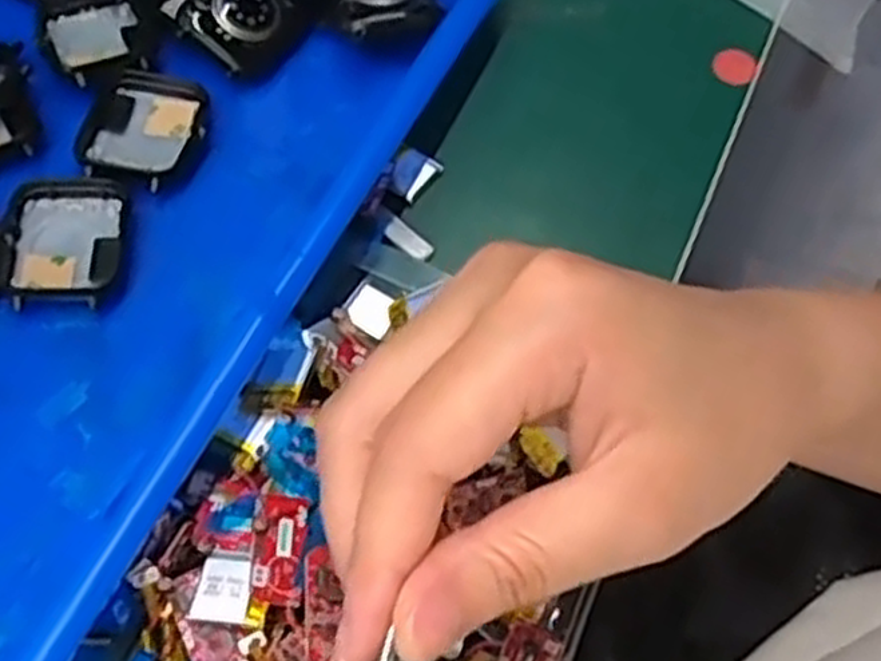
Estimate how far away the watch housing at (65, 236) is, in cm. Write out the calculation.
Edge pixels: (92, 179), (92, 308)
True size ≈ 4.0 cm
Size in the image = 308 - 179 = 129 px
Focal length ≈ 980 px
Distance from the camera = focal length * true size / size in the image = 980 * 4.0 / 129 = 30.4 cm
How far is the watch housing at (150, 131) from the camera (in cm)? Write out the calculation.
Edge pixels: (86, 117), (203, 149)
True size ≈ 4.1 cm
Size in the image = sqrt((203 - 86)^2 + (149 - 117)^2) = 121 px
Distance from the camera = focal length * true size / size in the image = 980 * 4.1 / 121 = 33.2 cm
